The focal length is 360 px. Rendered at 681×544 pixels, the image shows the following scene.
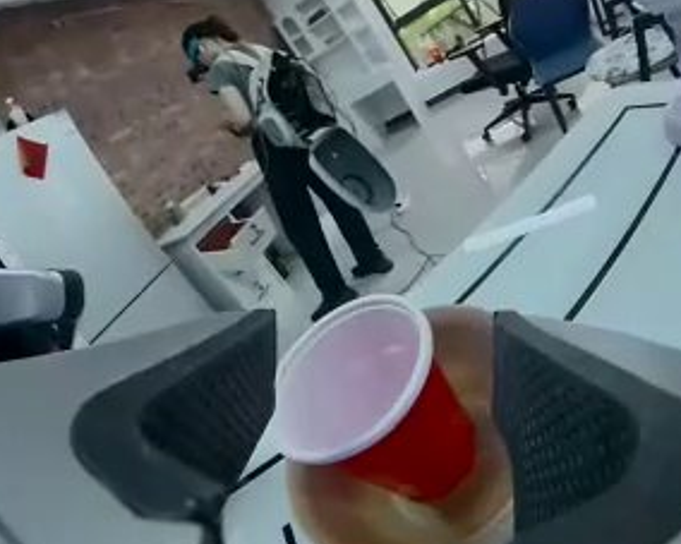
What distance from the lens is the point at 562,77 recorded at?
1.31 m

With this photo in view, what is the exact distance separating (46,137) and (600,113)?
1794 mm

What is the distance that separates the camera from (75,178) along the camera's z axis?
4.373 ft

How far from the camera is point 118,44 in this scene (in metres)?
2.10

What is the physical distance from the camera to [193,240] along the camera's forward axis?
1.85 m

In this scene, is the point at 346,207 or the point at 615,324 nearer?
the point at 615,324

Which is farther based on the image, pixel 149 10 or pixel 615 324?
pixel 149 10

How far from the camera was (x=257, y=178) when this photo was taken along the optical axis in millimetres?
2286

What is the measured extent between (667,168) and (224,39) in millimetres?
1607

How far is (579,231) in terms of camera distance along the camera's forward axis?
0.741ft

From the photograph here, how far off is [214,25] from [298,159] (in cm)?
71.4

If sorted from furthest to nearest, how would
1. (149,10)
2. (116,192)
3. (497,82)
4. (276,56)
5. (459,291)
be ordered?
(149,10)
(497,82)
(116,192)
(276,56)
(459,291)

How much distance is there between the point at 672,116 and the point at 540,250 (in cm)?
15.2

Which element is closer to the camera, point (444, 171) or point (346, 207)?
point (346, 207)

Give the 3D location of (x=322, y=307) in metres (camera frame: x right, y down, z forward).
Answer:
(-0.090, 0.182, 1.905)

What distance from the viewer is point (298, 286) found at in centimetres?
240.8

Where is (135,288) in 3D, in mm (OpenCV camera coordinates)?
(-865, 111, 1513)

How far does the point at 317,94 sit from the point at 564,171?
142.3cm

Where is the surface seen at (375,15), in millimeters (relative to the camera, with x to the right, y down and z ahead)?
(350, -2738, 3242)

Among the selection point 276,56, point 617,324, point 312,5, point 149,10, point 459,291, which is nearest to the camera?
point 617,324

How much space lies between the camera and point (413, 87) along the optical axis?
3539 millimetres

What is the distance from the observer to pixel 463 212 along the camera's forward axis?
6.178 ft

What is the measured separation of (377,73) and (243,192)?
7.760 feet
